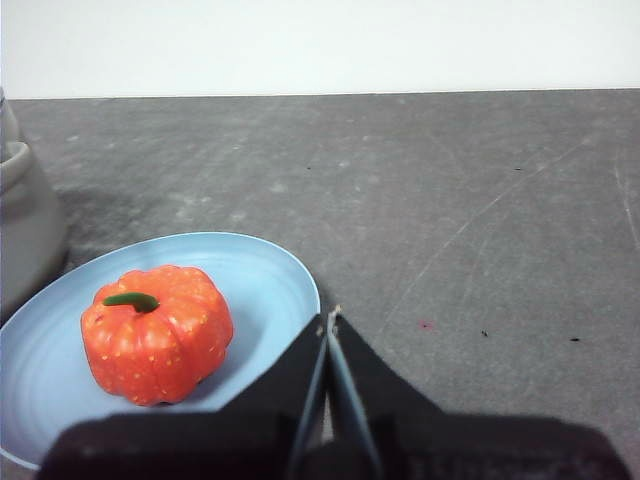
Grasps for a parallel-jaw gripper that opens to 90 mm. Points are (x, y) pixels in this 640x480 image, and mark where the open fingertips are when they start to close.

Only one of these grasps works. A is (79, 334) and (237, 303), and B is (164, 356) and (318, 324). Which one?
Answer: A

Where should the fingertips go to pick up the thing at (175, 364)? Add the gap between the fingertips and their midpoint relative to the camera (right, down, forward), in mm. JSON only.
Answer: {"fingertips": [[74, 360], [234, 296]], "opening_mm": 90, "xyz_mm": [-96, 50, 258]}

